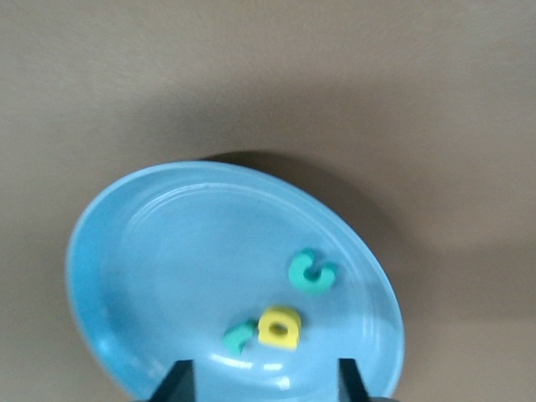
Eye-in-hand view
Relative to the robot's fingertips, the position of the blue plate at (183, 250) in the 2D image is higher.
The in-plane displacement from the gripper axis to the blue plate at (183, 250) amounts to 5.2 cm left and 4.9 cm up.
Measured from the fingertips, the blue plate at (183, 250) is 9.2 cm away.
